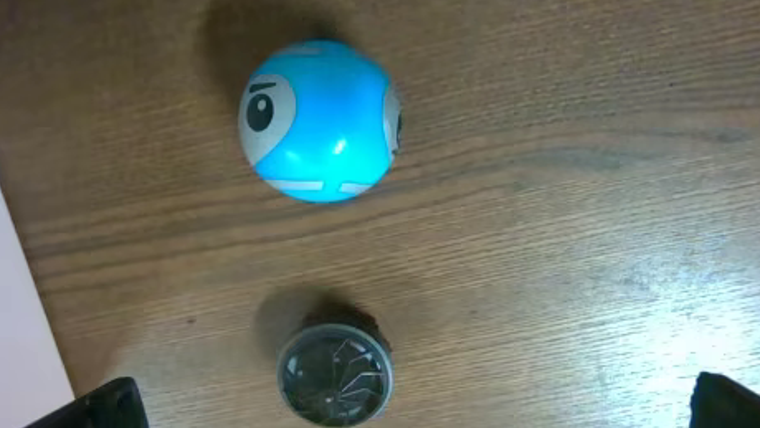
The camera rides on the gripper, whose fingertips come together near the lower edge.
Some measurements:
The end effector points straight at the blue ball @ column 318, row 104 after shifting 29 mm to the left and 29 mm up.
